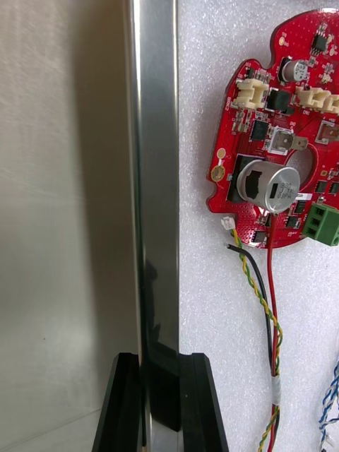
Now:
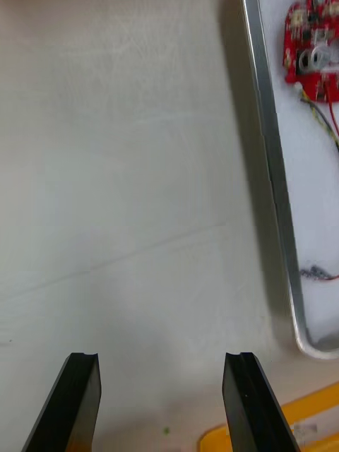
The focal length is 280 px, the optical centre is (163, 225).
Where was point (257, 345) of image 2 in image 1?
out of view
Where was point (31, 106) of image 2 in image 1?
out of view
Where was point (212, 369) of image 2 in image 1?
out of view
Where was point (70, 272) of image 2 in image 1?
out of view
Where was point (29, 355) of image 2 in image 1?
out of view
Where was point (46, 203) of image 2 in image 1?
out of view
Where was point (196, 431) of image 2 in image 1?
out of view
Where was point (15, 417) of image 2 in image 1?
out of view
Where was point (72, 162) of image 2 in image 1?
out of view
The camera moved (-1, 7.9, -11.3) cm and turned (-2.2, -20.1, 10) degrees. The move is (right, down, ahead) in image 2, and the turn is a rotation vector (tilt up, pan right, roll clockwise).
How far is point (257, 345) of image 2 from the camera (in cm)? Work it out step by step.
In image 1: out of view, so can't triangulate
Estimated depth ≈ 26.7 cm
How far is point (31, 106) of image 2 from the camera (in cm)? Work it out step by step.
In image 1: out of view, so can't triangulate
Estimated depth ≈ 19.2 cm
